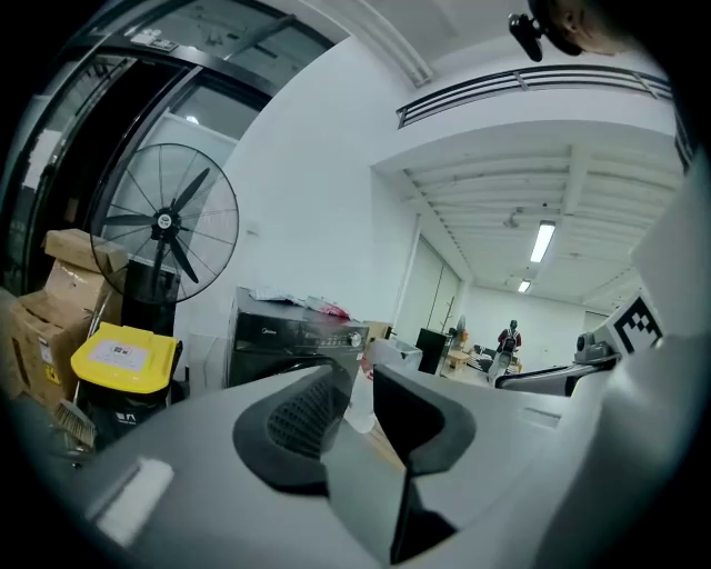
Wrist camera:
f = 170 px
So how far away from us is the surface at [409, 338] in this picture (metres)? 2.93 m.
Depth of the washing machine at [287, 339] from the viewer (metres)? 0.53 m.
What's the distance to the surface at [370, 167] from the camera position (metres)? 1.56 m.
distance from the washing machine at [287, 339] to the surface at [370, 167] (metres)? 1.80 m.
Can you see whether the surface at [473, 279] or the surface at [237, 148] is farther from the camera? The surface at [473, 279].
